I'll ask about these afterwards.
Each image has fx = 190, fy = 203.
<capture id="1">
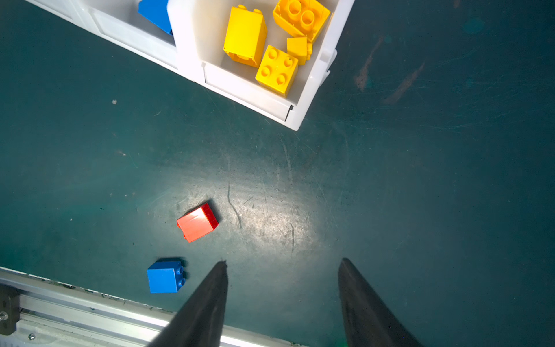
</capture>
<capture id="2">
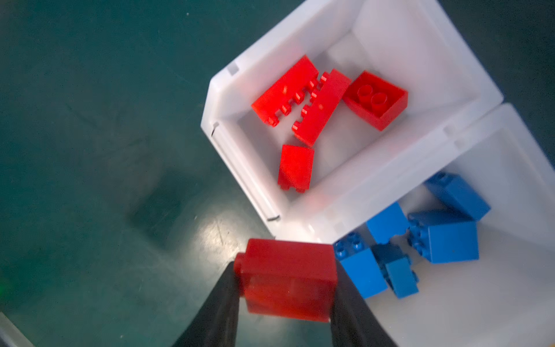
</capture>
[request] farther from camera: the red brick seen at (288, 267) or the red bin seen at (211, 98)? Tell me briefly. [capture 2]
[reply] Looks like the red bin.
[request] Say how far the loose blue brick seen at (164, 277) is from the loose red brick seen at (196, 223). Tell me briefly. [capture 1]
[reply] ~8.4 cm
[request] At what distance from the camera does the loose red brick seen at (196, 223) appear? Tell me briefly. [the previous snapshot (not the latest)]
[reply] 24.3 cm.
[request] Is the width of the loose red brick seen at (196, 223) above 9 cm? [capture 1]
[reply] no
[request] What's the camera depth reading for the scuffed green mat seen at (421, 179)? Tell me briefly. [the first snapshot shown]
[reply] Depth: 23.1 cm.
